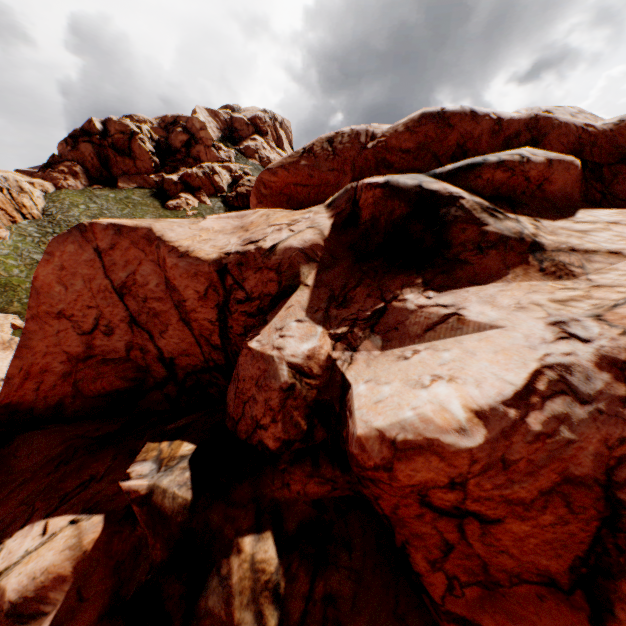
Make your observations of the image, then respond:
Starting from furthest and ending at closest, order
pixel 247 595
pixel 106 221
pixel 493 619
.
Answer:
pixel 106 221
pixel 247 595
pixel 493 619

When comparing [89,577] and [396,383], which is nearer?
[396,383]

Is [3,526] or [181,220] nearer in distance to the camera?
[3,526]

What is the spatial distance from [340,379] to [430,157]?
15259mm

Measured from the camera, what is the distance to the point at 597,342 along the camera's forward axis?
8060mm

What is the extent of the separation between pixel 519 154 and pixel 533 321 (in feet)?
33.8

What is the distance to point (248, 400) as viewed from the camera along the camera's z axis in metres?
12.0

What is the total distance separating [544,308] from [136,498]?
47.1 feet

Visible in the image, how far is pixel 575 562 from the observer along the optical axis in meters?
6.88

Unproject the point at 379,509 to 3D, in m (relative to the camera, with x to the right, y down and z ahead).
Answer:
(1.80, 5.31, 8.66)

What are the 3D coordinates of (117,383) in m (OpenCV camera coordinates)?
(-11.14, 4.02, 18.28)

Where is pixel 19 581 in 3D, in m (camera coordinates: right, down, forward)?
(-9.55, 8.73, 10.46)

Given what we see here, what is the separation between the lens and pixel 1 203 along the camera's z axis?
4013 centimetres

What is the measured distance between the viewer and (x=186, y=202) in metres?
57.8

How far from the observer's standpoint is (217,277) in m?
16.2

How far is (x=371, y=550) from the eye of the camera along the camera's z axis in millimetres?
9581

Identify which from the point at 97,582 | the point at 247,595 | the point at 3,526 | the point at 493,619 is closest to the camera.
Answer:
the point at 493,619

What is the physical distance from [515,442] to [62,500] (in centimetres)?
1619

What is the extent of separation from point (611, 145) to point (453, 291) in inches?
552

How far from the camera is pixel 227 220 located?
20.0 meters

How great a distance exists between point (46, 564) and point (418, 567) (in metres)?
12.2

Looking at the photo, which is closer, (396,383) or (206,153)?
(396,383)

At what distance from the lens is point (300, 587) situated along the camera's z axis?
344 inches
